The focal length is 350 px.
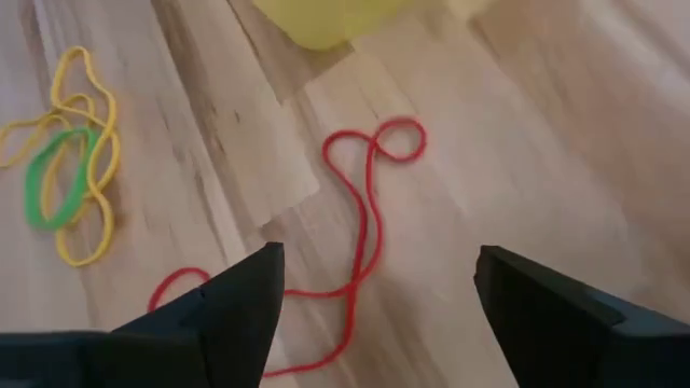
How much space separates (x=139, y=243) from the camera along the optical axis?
0.572ft

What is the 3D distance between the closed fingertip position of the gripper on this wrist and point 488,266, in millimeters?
30

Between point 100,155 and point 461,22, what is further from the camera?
point 100,155

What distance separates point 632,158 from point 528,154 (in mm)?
31

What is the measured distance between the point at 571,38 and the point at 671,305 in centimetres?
9.5

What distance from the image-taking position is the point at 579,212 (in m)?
0.115

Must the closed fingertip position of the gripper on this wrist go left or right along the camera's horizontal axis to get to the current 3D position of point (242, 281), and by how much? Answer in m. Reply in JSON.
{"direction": "left", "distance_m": 0.035}

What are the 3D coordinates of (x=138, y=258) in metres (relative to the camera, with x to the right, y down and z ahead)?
(-0.106, 0.031, 0.172)

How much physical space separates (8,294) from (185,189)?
0.131m

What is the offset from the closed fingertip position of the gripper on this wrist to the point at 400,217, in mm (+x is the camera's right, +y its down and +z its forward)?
(8, -10, 25)

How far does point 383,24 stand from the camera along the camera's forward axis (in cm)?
15.7

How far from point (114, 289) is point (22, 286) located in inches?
2.82

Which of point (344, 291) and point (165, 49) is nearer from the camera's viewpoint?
point (344, 291)

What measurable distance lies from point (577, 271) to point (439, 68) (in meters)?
0.090

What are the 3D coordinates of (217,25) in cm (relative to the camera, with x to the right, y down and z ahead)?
(-7.4, -9.4, 19.2)

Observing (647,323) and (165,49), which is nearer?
(647,323)

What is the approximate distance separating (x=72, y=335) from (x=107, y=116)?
0.214 metres

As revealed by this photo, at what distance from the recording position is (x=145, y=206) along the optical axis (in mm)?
179

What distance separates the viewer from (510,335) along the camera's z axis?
0.086m

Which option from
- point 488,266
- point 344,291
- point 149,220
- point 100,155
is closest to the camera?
point 488,266

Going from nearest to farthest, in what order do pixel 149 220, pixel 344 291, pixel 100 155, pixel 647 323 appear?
pixel 647 323, pixel 344 291, pixel 149 220, pixel 100 155

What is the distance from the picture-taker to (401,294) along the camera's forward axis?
0.418 feet

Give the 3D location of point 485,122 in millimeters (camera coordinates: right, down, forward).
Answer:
(51, -27, 132)

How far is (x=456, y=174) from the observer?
0.131 meters

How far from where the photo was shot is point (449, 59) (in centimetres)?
14.3

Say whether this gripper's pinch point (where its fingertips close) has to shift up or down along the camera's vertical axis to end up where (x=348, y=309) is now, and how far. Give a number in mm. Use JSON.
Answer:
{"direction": "down", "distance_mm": 25}

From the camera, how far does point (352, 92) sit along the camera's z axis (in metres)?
0.154
